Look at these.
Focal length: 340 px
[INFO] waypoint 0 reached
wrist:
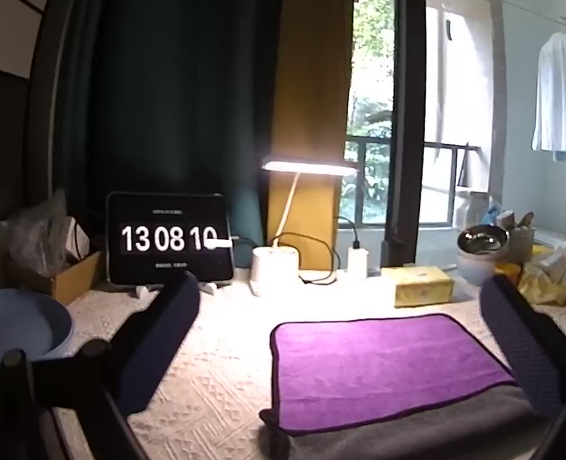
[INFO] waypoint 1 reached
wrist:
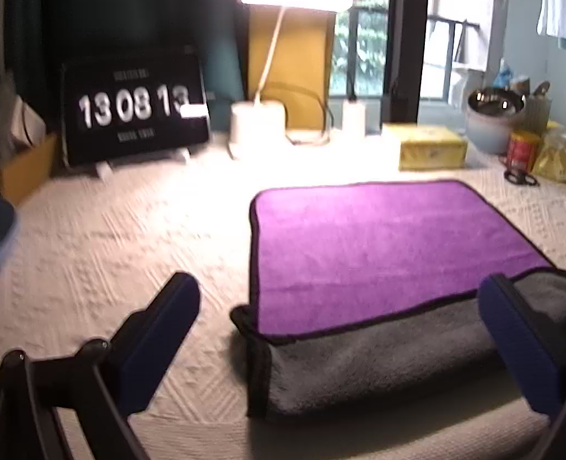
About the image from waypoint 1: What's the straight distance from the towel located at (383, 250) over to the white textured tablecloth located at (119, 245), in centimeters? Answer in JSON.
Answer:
{"result_cm": 26.7}
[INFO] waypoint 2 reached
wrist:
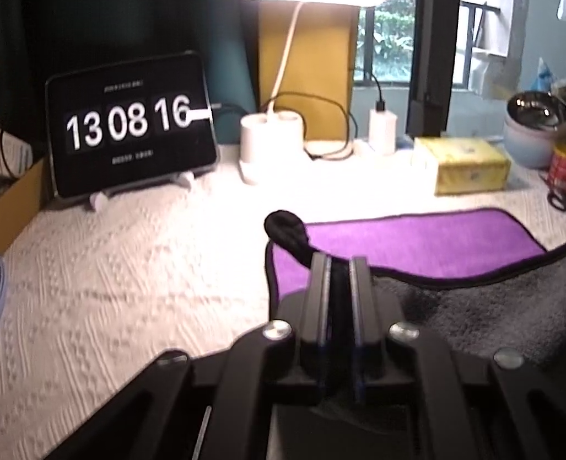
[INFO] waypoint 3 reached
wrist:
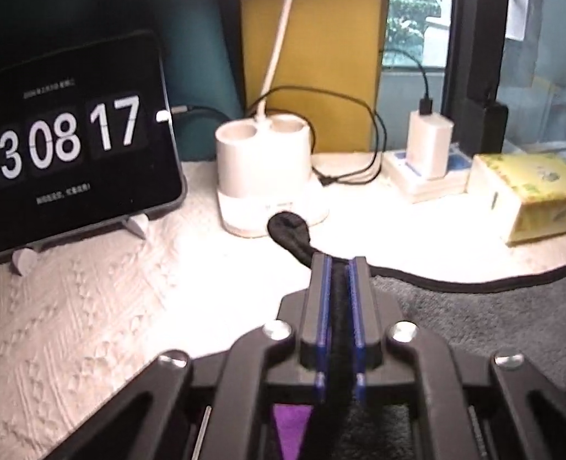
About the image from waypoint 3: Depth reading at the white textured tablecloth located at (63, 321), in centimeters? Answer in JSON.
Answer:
{"result_cm": 21.7}
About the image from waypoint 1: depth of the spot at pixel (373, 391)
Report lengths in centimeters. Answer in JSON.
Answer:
{"result_cm": 17.2}
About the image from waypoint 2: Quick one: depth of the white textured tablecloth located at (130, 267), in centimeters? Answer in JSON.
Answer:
{"result_cm": 32.2}
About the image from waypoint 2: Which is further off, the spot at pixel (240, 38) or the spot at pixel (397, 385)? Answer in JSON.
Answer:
{"result": "spot at pixel (240, 38)"}
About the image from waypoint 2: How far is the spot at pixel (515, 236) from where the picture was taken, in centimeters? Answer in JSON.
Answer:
{"result_cm": 31.8}
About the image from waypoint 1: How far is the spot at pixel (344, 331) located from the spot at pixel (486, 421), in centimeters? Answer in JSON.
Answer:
{"result_cm": 11.6}
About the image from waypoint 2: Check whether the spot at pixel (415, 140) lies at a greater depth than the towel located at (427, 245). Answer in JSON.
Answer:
{"result": true}
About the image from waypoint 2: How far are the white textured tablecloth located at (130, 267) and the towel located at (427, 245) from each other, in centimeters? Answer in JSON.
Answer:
{"result_cm": 30.7}
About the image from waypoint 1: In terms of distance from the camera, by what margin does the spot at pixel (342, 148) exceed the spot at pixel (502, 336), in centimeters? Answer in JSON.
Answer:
{"result_cm": 47.2}
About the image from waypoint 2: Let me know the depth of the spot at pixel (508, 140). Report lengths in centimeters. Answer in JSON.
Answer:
{"result_cm": 45.7}
